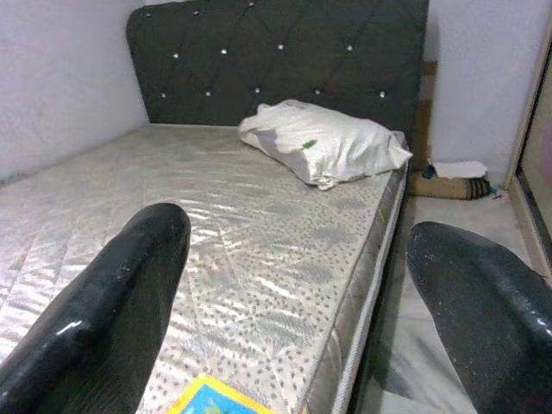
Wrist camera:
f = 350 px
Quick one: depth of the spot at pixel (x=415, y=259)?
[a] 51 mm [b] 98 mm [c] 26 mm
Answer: [b]
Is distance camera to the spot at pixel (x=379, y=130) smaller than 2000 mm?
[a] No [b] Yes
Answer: [b]
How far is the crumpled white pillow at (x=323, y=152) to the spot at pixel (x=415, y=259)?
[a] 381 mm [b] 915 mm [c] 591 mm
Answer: [b]
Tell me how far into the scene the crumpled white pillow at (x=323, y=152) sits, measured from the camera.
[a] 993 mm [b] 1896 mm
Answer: [a]
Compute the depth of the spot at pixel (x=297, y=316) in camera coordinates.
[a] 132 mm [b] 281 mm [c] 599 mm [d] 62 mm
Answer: [c]
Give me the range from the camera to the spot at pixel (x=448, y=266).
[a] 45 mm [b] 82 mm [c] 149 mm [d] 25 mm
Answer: [b]
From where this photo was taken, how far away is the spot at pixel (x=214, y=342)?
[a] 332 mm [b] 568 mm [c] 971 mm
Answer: [b]
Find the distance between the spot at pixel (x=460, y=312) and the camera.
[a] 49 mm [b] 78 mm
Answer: [b]
